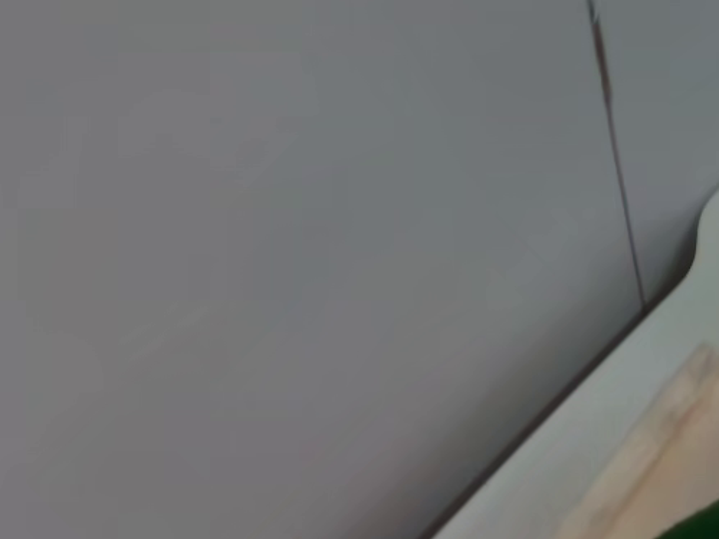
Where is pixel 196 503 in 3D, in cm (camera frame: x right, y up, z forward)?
(-6.4, -9.3, 34.9)

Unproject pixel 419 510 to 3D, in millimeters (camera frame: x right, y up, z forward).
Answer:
(31, -125, 450)

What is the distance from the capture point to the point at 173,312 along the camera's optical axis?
0.986ft

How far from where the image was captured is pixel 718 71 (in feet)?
1.422

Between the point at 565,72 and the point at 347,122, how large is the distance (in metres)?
0.112

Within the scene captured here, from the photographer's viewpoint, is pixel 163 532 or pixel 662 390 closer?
pixel 163 532

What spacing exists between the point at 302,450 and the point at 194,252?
11.9 cm

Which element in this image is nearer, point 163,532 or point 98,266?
point 98,266

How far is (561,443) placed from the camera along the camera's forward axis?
0.431 metres

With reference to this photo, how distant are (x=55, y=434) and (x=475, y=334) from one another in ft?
0.642

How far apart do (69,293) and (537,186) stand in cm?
20.9

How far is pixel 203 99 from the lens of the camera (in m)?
0.273

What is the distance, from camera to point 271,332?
1.089 feet

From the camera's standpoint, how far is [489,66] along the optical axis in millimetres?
340

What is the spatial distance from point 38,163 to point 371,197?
0.411 ft

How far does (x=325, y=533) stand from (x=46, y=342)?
18.8 cm

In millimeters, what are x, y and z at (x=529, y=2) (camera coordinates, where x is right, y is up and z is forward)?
(65, 103, 338)

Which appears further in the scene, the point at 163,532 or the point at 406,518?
the point at 406,518

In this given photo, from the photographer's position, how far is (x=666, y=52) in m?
0.402

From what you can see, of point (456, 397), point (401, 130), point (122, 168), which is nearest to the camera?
point (122, 168)

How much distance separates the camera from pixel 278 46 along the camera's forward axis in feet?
0.920

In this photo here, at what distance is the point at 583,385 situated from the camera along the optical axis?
0.446 metres

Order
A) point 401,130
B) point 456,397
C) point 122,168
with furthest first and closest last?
point 456,397
point 401,130
point 122,168
